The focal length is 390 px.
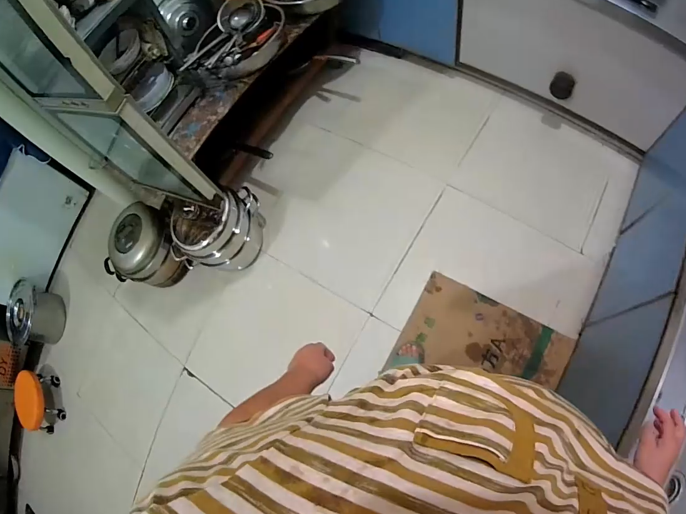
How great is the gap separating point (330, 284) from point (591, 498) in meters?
1.325

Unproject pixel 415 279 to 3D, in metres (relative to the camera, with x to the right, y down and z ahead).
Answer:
(0.267, 0.082, 1.404)

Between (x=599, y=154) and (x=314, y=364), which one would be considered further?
(x=599, y=154)

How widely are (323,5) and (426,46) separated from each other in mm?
533

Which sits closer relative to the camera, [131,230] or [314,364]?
[314,364]

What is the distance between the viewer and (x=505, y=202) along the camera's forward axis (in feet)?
4.647

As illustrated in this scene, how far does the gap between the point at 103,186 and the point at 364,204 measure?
1094 mm

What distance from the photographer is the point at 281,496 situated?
0.159 metres

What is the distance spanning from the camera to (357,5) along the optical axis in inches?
57.21

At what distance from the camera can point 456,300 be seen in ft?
4.331

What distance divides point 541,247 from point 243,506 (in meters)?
1.427

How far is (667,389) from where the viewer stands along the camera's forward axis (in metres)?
0.475

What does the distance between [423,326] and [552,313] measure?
484 mm

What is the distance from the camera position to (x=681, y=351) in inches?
19.31

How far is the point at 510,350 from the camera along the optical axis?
123.5 cm

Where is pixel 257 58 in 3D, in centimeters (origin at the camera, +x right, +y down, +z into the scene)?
(-32.9, -67.8, 119.1)

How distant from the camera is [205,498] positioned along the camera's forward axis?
14.9 centimetres

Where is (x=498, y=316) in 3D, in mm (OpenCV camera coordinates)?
(544, 208, 1269)

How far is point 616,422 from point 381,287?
0.971 metres

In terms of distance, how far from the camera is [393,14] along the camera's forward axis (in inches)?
58.36
